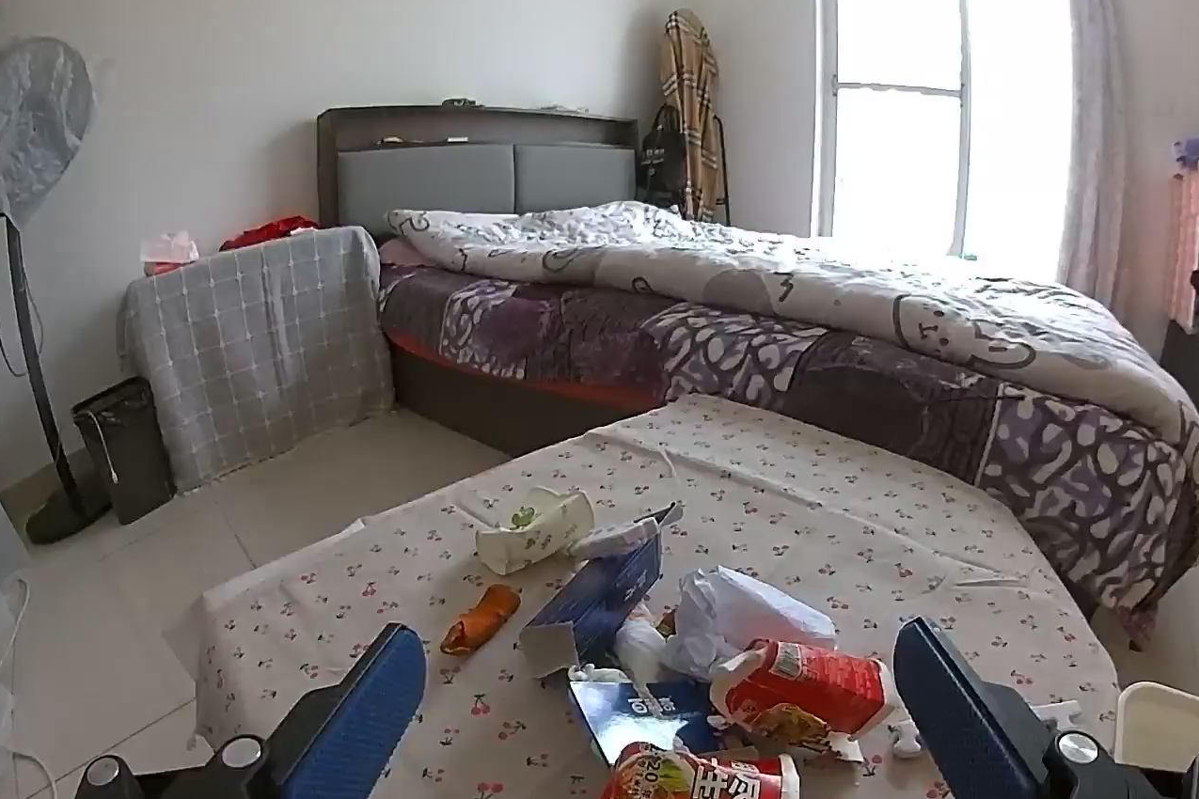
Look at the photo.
### Would the camera flash's light be weaker by the time it reached the torn red cup than at the tissue pack?
No

### If x increases rightward in the image, is the image x of the torn red cup minus the image x of the tissue pack positive or negative?
Positive

### A cursor meant for the torn red cup was placed on the orange wrapper by mistake. Which direction, as seen in this photo, corrects it: left or right?
Right

